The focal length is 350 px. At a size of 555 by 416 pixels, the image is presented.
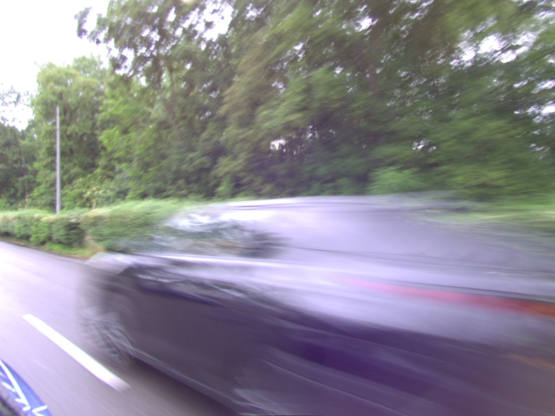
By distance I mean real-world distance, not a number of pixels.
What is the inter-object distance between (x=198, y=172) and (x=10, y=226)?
11191 millimetres

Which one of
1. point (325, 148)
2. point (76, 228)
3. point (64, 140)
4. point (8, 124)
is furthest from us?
point (8, 124)

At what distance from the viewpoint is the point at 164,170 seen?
2571cm

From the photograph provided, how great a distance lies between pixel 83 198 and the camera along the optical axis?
30.0m

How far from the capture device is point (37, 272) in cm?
971

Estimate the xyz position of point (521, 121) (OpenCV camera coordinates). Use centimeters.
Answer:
(1007, -346, 1400)

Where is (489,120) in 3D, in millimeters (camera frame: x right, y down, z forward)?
(7364, -2956, 11826)

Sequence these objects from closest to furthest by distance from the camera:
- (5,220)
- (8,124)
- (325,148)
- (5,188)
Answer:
(325,148), (5,220), (8,124), (5,188)

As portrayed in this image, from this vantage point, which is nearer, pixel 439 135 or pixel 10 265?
pixel 10 265

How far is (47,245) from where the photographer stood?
16397 mm

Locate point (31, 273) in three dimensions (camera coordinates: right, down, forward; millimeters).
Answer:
(-6588, 1705, 9430)

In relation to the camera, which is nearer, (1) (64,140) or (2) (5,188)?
(1) (64,140)

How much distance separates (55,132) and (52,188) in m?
5.28

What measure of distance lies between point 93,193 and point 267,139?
20378 mm

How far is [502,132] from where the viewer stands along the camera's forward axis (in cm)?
1162

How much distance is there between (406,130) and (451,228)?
41.9ft

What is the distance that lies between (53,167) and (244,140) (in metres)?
27.7

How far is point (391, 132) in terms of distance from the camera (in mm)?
16609

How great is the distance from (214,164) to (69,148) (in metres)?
20.4

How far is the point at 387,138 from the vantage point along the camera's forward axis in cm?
1456

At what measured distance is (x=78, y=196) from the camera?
30.6m

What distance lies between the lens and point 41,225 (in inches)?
643

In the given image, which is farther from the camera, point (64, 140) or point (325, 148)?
point (64, 140)
